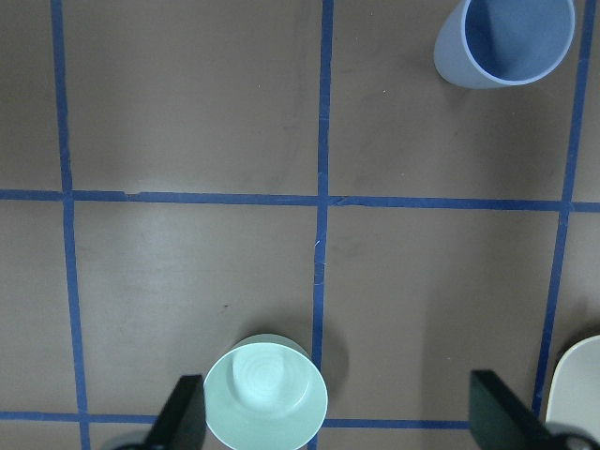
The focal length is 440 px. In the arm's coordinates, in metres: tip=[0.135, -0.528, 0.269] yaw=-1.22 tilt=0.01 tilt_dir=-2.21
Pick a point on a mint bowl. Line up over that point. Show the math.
Mint bowl: pixel (266, 394)
Spot straight below the gripper: (313, 250)
Gap right in the image ~ -0.052 m
Gap up in the image ~ -0.154 m
Image right, in the arm's axes = (cos(yaw), sin(yaw)) = (cos(-1.22), sin(-1.22)) = (0.344, -0.939)
Image up, in the arm's axes = (-sin(yaw), cos(yaw)) = (0.939, 0.344)
Move = gap right * image right + gap up * image up = -0.052 * (0.344, -0.939) + (-0.154) * (0.939, 0.344) = (-0.162, -0.004) m
New position = tip + move = (0.135, -0.528) + (-0.162, -0.004) = (-0.027, -0.532) m
Distance to move = sqrt((-0.162)**2 + (-0.004)**2) = 0.162 m
Lined up to begin with (within 0.02 m)? 0.162 >= 0.02, so no
